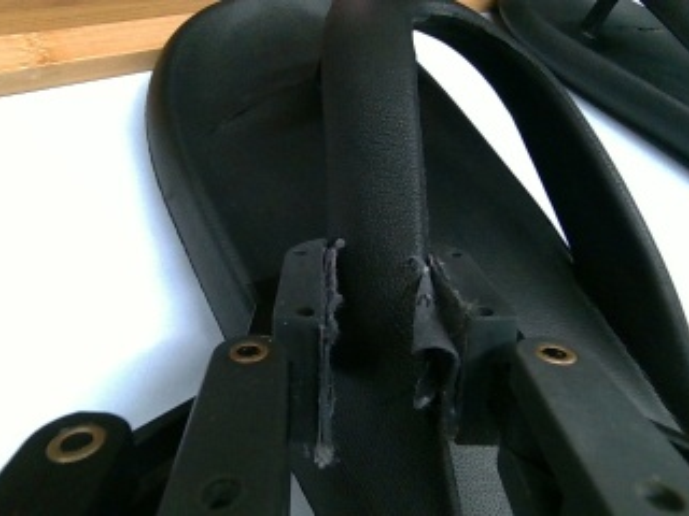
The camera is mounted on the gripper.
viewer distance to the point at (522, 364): 7.0 centimetres
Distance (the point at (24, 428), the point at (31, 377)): 1.3 centimetres
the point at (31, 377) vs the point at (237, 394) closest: the point at (237, 394)
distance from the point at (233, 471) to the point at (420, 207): 6.3 centimetres
